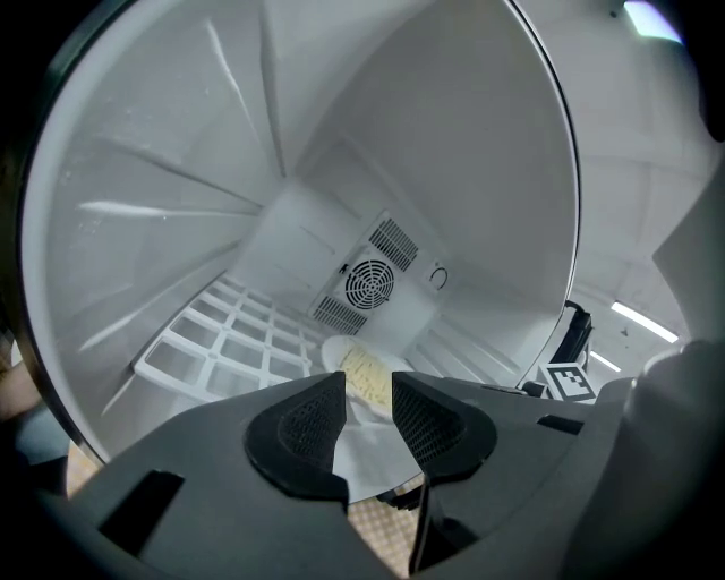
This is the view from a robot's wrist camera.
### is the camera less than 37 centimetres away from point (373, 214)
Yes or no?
yes

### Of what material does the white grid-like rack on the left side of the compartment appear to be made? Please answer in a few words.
White plastic or coated metal

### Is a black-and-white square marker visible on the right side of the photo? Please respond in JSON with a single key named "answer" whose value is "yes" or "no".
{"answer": "yes"}

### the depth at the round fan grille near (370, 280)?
The estimated depth of the round fan grille near (370, 280) from the camera is 25.3 centimetres.

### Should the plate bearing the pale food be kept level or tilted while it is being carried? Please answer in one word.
Level

